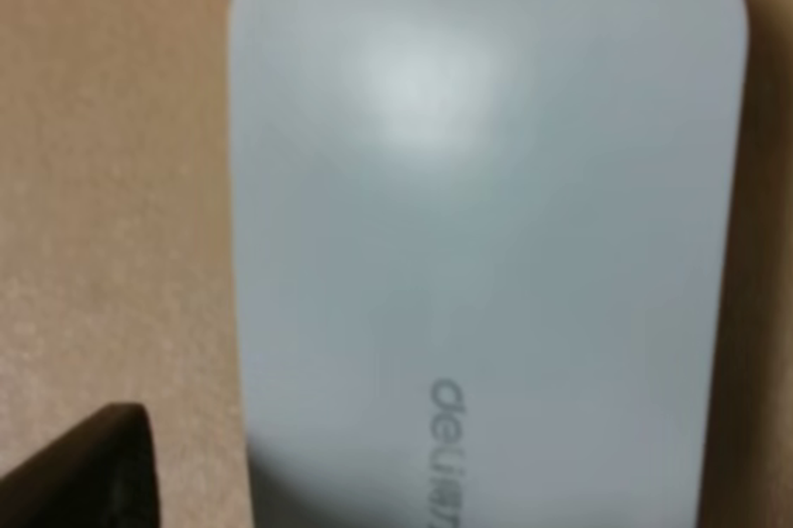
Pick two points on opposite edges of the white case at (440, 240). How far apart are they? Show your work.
True span ≈ 5.8 cm
Edges: (234, 240), (724, 240)
Apparent span = 724 - 234 = 490 px
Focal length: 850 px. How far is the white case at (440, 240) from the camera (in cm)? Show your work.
Depth = focal length × true span / apparent span = 850 × 5.8 / 490 = 10.1 cm
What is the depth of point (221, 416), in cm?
15.1
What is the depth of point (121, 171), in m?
0.14
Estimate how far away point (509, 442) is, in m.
0.10
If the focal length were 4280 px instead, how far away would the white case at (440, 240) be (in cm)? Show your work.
Depth = focal length × true span / apparent span = 4280 × 5.8 / 490 = 50.7 cm
